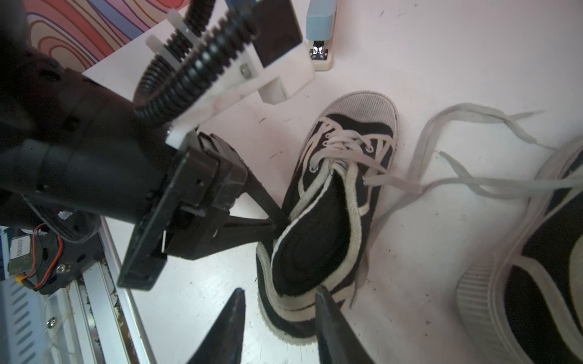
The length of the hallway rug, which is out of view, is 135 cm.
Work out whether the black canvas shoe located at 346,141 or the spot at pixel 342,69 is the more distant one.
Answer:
the spot at pixel 342,69
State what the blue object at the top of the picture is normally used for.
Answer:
fastening sheets of paper together
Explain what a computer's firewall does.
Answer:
A firewall monitors network traffic and blocks connections that aren't allowed.
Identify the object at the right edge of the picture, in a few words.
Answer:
a black and white shoe
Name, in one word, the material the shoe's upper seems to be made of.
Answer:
canvas
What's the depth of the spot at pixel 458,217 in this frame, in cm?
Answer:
~20.5 cm
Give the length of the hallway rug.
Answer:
The hallway rug is 135 cm long.
